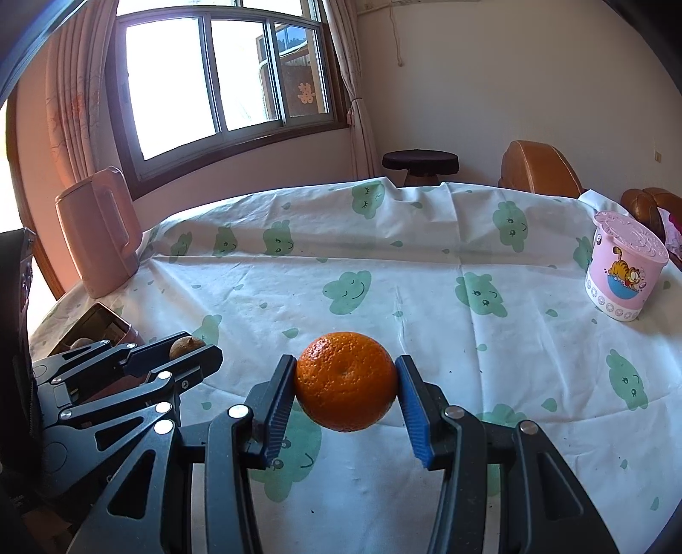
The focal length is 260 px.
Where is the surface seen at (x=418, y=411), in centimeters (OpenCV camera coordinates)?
(2.5, 4.0, 8.0)

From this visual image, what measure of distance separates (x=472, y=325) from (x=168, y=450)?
20.3 cm

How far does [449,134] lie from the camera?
178.5 centimetres

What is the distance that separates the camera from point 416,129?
1890 millimetres

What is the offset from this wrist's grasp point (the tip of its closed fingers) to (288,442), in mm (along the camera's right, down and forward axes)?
(-34, 52, 6)

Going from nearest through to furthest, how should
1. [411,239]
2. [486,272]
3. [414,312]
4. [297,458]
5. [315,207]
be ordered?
[297,458] → [414,312] → [486,272] → [411,239] → [315,207]

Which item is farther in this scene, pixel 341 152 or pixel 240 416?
pixel 341 152

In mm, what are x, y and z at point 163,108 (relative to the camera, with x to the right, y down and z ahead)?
(-895, -919, 806)

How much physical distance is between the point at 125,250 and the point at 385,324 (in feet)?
1.48

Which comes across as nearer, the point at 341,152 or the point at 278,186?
the point at 278,186

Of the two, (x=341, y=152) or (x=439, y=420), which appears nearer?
(x=439, y=420)

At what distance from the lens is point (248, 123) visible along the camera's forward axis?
4.241 ft

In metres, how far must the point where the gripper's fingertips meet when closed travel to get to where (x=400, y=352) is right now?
0.06

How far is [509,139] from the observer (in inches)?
60.36

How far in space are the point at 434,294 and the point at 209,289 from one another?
24.3cm

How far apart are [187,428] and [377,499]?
0.322 feet

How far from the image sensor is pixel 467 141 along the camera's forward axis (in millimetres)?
1739

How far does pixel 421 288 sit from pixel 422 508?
7.15 inches

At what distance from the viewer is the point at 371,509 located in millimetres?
98

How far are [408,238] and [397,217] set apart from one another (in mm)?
27

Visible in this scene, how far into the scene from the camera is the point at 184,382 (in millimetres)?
114

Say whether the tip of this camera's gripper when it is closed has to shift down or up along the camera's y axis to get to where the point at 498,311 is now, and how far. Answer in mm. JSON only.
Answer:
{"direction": "up", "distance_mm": 22}

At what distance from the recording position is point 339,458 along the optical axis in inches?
4.90

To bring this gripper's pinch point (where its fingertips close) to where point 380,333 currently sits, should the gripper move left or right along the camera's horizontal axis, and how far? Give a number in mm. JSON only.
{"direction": "right", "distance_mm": 27}

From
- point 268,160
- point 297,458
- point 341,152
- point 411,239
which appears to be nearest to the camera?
point 297,458

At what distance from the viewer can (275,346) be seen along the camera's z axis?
0.20 m

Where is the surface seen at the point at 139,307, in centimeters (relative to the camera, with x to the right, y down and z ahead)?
(-27.4, 1.9, 27.2)
